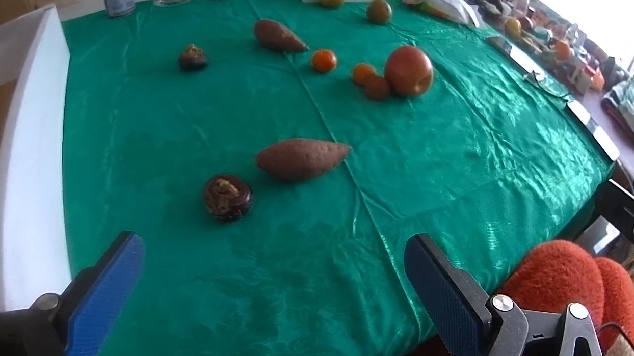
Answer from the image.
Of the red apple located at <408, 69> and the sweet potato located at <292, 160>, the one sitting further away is the red apple.
